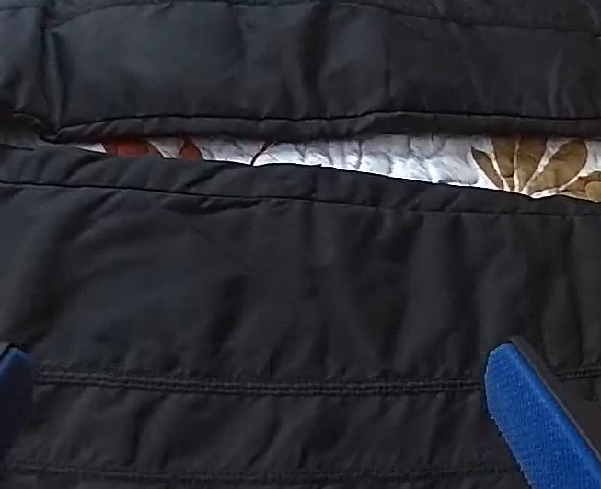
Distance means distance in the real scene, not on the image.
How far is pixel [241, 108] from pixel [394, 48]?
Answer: 8.4 cm.
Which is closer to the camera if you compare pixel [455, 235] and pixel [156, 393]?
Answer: Pixel [156, 393].
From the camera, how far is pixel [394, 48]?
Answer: 26.2 cm.
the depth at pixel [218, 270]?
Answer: 20.7 cm.
